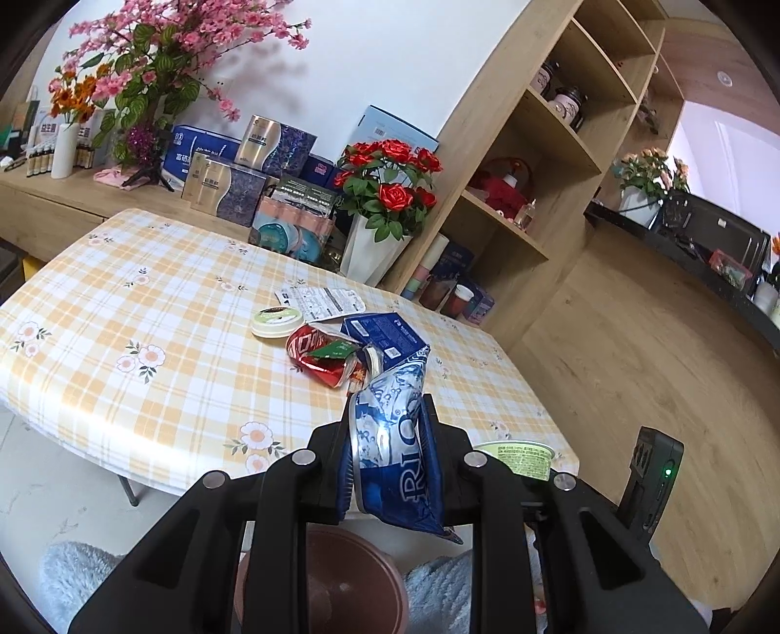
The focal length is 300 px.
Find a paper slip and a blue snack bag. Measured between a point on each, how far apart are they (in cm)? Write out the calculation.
Paper slip: pixel (318, 305), depth: about 57.0 cm
Blue snack bag: pixel (396, 476), depth: about 9.0 cm
Offset in the image plane: about 16.3 cm
Depth offset = 57.0 - 9.0 = 48.0 cm
Distance = sqrt(offset in the image plane^2 + depth offset^2) = sqrt(16.3^2 + 48.0^2) = 50.7 cm
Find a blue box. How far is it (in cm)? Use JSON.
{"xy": [190, 139], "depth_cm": 68.1}
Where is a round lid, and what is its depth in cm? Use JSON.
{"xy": [274, 322], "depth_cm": 41.9}
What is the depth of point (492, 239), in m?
1.175
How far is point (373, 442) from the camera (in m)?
0.096
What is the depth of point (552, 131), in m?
0.707
